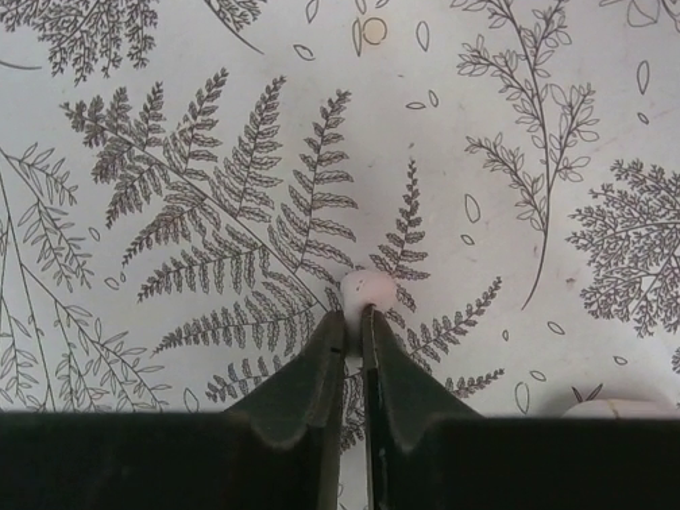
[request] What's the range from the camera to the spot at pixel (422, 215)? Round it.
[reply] 0.16 meters.
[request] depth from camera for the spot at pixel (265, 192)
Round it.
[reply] 0.16 meters.
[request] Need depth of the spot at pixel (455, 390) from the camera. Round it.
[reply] 0.16 meters.
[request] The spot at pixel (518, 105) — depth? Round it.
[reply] 0.15 meters.
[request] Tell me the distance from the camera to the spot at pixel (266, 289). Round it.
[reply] 0.17 meters.
